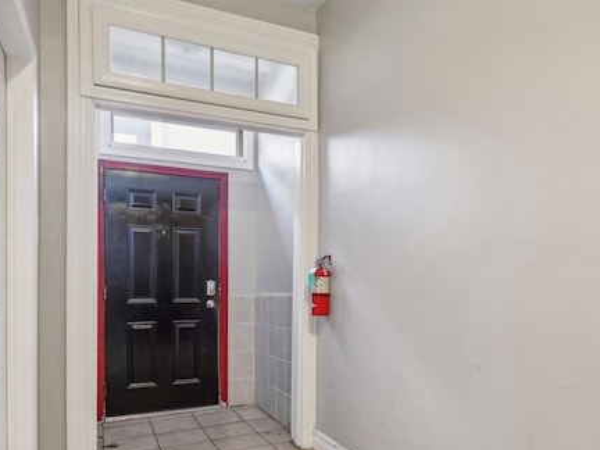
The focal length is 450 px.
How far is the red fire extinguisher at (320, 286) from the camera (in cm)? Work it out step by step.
Endpoints: (320, 256), (320, 317)
Physical size ≈ 35.7 cm
Size in the image = 317 − 256 = 61 px
Distance = focal length × physical size / size in the image = 450 × 35.7 / 61 = 263.4 cm
